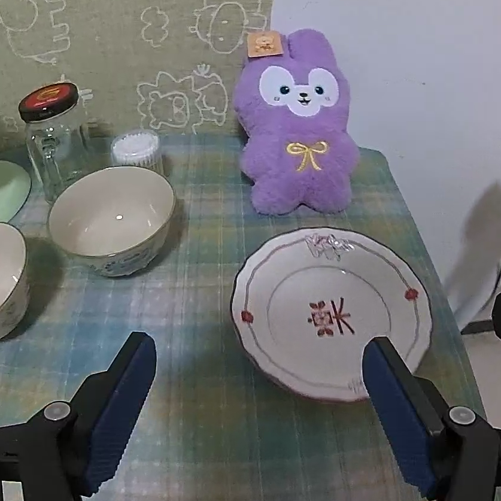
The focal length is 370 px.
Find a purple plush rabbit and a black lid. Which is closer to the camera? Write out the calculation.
Purple plush rabbit: at (298, 124), depth ≈ 37.1 cm
Black lid: at (49, 103), depth ≈ 31.9 cm
Compare the depths: 31.9 < 37.1
Answer: black lid
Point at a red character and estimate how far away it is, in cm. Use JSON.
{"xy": [331, 312], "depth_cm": 32.4}
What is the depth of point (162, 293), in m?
0.336
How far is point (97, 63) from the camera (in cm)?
41.0
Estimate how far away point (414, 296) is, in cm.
31.0
